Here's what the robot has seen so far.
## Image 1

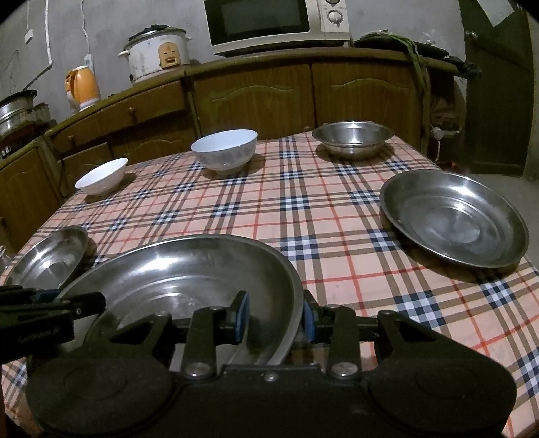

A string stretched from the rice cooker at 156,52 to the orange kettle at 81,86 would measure 40 centimeters.
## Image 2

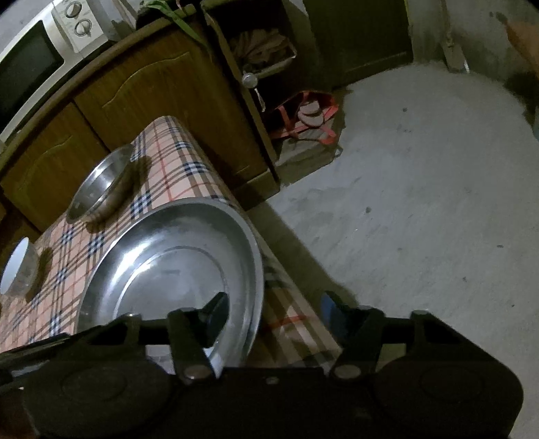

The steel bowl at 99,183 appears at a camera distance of 41 centimeters.
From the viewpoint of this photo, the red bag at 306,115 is 93 centimeters away.
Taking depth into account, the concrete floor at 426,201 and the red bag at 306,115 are 54 centimeters apart.
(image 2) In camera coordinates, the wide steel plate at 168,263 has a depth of 23 centimeters.
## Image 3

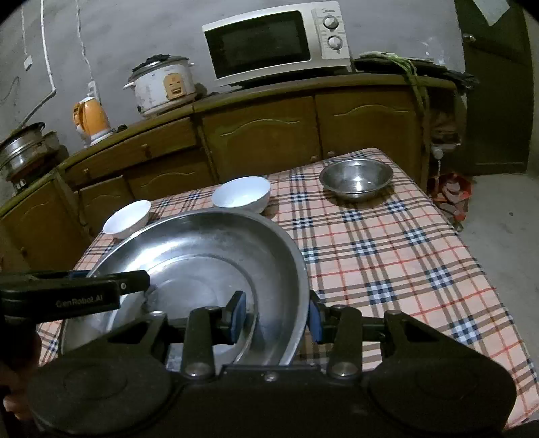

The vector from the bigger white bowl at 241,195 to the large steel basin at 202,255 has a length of 38 centimeters.
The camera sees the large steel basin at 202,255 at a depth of 21 centimeters.
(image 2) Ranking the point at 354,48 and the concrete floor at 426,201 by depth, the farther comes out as the point at 354,48.
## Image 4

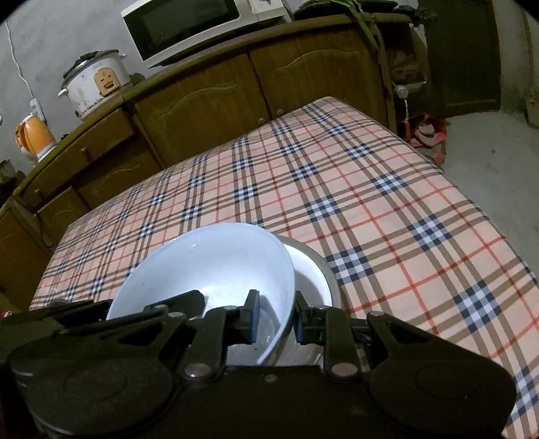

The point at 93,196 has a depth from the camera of 79 centimeters.
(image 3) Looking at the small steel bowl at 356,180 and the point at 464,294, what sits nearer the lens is the point at 464,294.
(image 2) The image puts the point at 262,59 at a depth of 73 centimeters.
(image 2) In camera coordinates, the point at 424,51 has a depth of 135 centimeters.
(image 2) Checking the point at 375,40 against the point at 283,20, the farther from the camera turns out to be the point at 375,40.
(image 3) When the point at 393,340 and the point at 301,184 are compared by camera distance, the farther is the point at 301,184.
